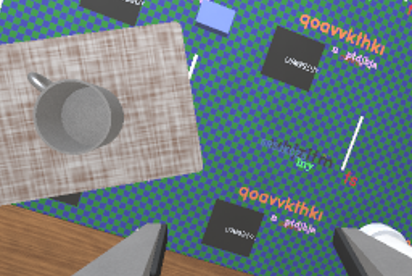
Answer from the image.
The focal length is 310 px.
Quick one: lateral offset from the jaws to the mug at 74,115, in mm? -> 212 mm left.
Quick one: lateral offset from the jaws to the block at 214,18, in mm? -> 14 mm left.
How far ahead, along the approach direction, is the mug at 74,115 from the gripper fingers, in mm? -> Around 323 mm.
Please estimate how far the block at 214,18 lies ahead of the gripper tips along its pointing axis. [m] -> Around 0.368 m.
